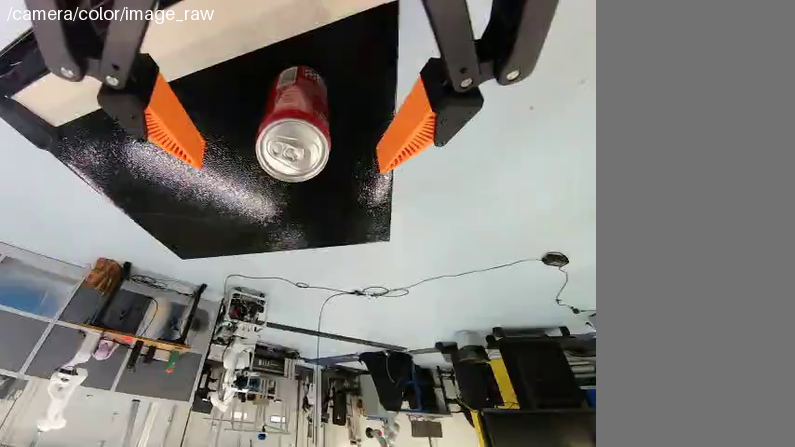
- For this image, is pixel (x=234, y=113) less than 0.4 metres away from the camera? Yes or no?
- Yes
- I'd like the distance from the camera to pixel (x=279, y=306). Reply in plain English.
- From where the picture was taken, pixel (x=279, y=306) is about 3.16 metres away.
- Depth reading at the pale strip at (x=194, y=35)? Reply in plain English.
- Looking through the camera, the pale strip at (x=194, y=35) is about 0.20 metres away.
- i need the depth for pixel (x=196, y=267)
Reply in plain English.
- The camera is separated from pixel (x=196, y=267) by 2.50 metres.
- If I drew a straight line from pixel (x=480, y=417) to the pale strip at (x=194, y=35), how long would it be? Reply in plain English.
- Measured in 3D, the distance from pixel (x=480, y=417) to the pale strip at (x=194, y=35) is 4.20 metres.
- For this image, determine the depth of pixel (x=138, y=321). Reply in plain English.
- The image puts pixel (x=138, y=321) at a depth of 2.77 metres.
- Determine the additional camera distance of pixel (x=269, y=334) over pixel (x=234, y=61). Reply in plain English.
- Along the optical axis, pixel (x=269, y=334) lies beyond pixel (x=234, y=61) by 4.17 metres.
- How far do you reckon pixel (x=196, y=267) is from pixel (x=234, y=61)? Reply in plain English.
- Taking depth into account, pixel (x=196, y=267) and pixel (x=234, y=61) are 2.59 metres apart.
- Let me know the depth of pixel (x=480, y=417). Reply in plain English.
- Pixel (x=480, y=417) sits 2.49 metres from the camera.
